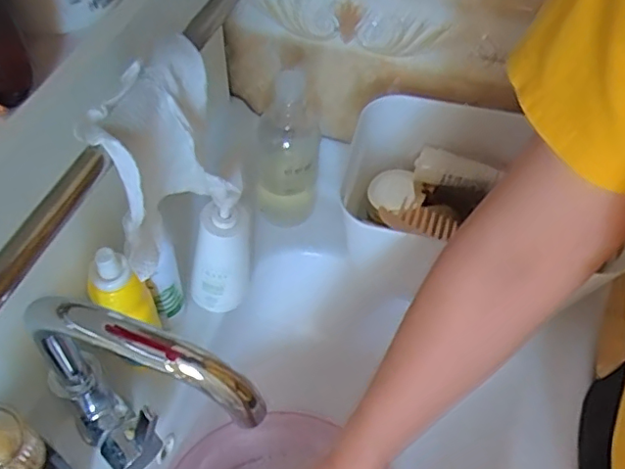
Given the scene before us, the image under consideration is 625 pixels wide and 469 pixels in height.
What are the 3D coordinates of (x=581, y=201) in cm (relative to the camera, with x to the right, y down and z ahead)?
(14.5, -1.7, 32.4)

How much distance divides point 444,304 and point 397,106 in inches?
10.22

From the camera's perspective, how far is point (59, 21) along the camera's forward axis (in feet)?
0.88

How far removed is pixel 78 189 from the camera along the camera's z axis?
0.32m

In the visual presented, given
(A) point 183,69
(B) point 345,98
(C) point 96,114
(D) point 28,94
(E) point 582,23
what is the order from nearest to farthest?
(D) point 28,94
(E) point 582,23
(C) point 96,114
(A) point 183,69
(B) point 345,98

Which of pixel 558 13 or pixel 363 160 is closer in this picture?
pixel 558 13

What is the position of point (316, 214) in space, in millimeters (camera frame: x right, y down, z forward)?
(4, -22, 665)

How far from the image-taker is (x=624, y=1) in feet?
0.82

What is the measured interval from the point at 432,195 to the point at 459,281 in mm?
251

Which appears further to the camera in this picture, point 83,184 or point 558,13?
point 83,184

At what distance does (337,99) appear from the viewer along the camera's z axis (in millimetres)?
690

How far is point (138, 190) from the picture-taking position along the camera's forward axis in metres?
0.35

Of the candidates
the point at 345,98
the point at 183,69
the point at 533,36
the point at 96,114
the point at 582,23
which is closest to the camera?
the point at 582,23

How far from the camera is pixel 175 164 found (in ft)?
1.45

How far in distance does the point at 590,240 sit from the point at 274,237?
374 mm

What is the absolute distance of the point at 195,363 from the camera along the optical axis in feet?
1.03

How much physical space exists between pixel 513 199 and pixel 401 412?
6.80 inches

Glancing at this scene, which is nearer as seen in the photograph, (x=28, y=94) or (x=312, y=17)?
(x=28, y=94)

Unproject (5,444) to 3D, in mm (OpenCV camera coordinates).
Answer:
(-201, 137, 341)

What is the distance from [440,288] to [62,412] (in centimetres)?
34.8

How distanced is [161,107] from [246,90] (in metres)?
0.35

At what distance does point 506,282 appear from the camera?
0.37m

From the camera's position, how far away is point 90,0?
27.5cm
